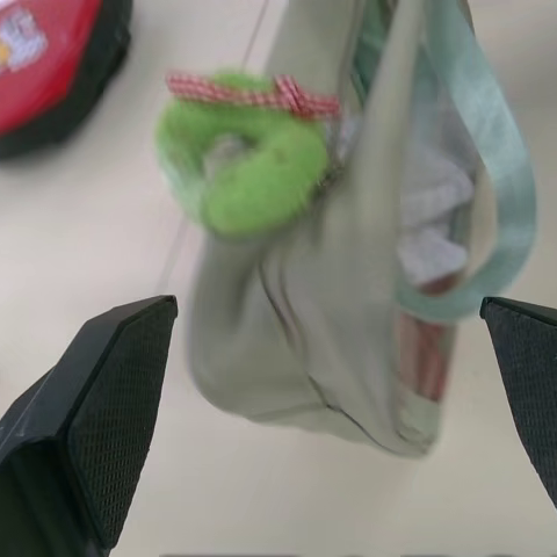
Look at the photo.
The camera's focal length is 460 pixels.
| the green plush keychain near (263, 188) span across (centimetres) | 5.8 |
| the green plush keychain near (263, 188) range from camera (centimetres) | 13.9 |
